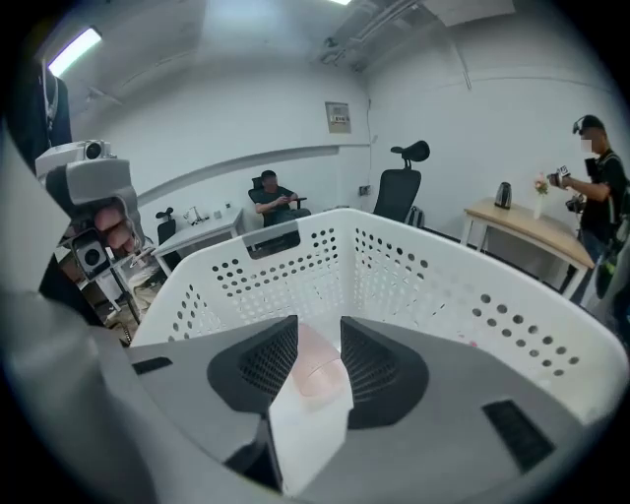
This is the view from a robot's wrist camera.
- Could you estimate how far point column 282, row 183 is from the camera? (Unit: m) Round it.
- 2.18m, roughly.
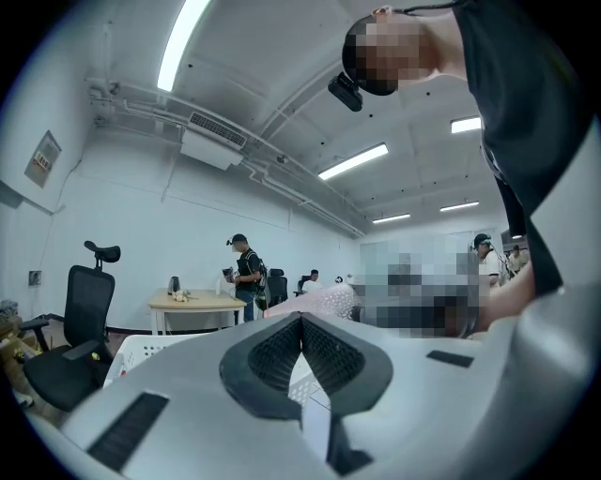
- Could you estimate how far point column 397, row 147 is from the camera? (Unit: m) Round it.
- 2.27m, roughly.
